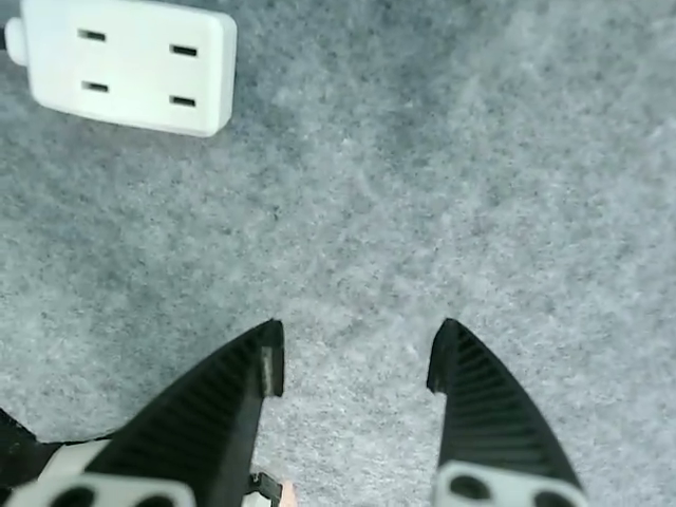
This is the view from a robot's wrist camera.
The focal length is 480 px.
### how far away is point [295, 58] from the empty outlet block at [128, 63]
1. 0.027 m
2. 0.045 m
2.

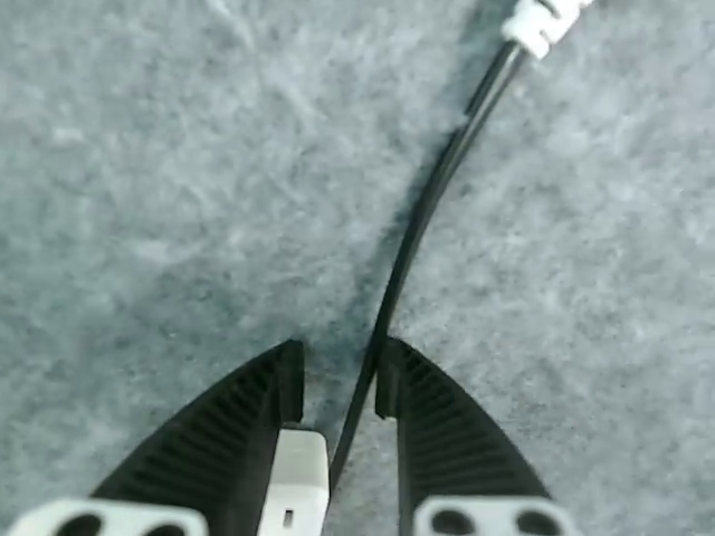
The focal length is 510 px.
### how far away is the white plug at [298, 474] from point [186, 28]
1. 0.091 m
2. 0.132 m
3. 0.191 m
2.

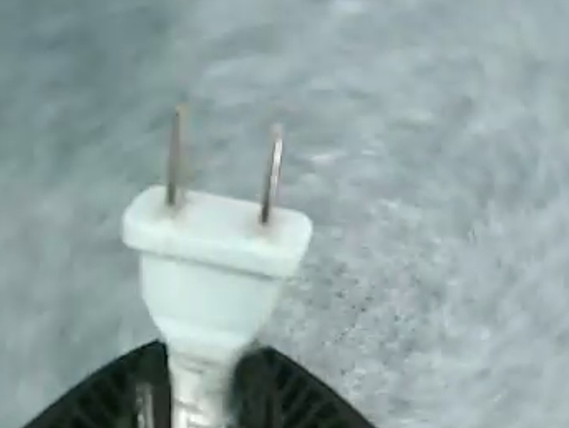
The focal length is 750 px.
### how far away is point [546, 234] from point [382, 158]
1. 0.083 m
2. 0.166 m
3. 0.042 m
3.

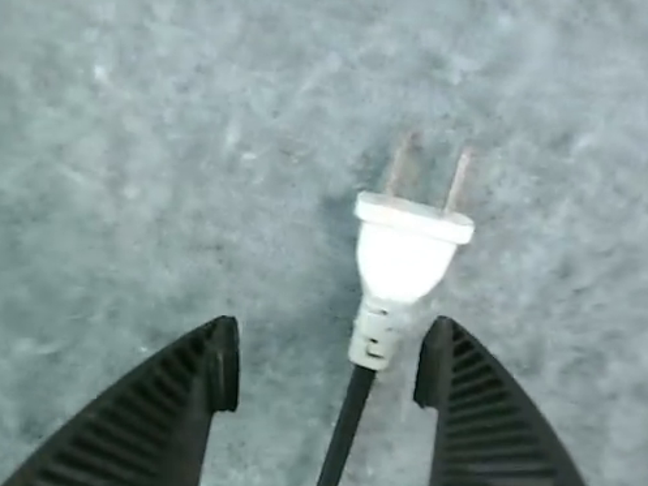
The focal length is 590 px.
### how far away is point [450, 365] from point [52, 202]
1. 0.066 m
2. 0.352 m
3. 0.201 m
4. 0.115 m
4.

